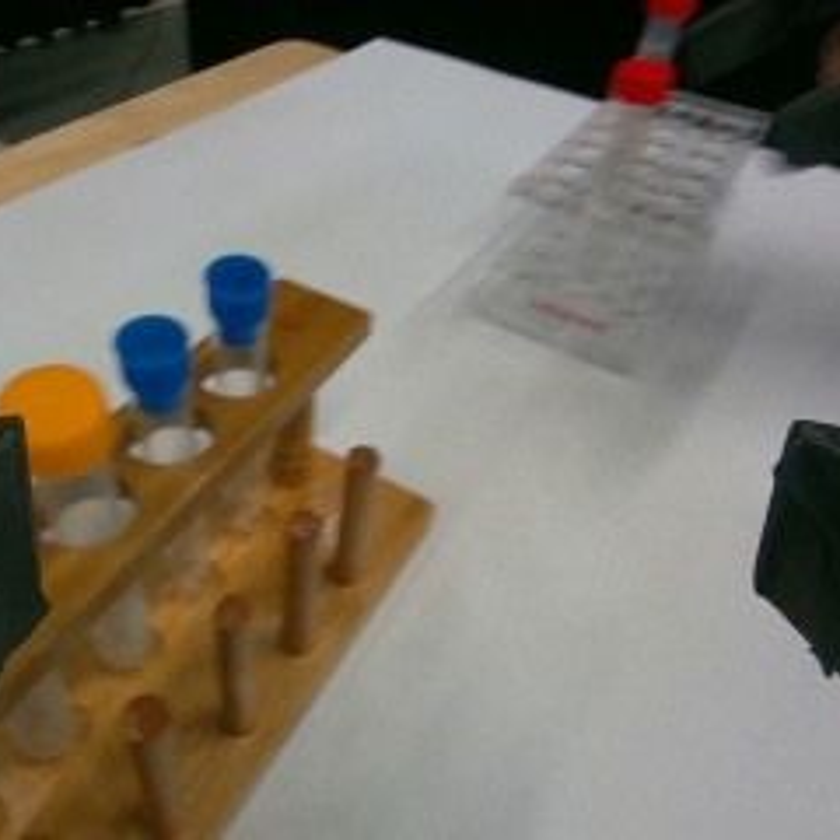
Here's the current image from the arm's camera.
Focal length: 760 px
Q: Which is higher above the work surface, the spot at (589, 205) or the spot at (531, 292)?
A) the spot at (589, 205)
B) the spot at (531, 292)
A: A)
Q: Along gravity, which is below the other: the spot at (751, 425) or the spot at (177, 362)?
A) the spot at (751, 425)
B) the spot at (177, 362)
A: A)
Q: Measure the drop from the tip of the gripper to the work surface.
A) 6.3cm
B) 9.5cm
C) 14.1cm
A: C)
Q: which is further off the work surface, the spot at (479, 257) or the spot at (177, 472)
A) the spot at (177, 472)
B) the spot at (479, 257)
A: A)
